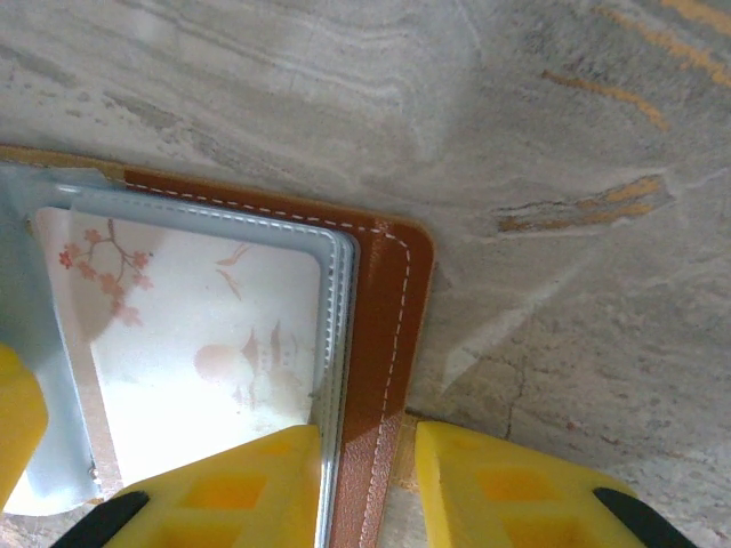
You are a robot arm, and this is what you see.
how far is the spot at pixel column 394, row 201 from the spot at pixel column 621, row 293 in real life
Give it in centimetres.
4.0 centimetres.
How far apart, point to point, are the spot at pixel column 696, row 186 and the spot at pixel column 572, row 489 in centimetres?
4.6 centimetres.
What distance is the spot at pixel column 637, row 428 from the camera at in centimetres?
8.1 centimetres.
If you measured from the camera, would the spot at pixel column 696, row 186 or the spot at pixel column 142, row 408 be closer?
The spot at pixel column 696, row 186.
Looking at this photo, what's the depth of the spot at pixel column 572, row 489 in centimetres?
6.3 centimetres.
I want to know how far the spot at pixel column 498, row 187 is from the camera. Give it in centimetres.
6.9 centimetres.
Does the spot at pixel column 621, row 293 sit beyond the 12 centimetres mark from the camera? (Y/N)
N.
For this image, determine the depth of the spot at pixel column 394, row 201. Give it in centimetres.
7.4 centimetres.
